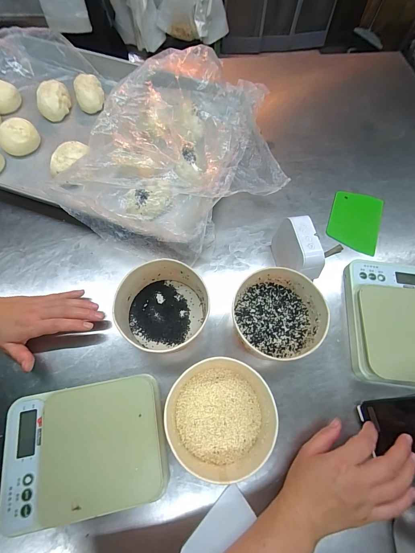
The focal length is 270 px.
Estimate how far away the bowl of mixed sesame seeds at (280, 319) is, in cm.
40.6
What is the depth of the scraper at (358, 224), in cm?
51.6
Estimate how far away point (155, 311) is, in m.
0.368
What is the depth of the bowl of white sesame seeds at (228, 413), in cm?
35.2
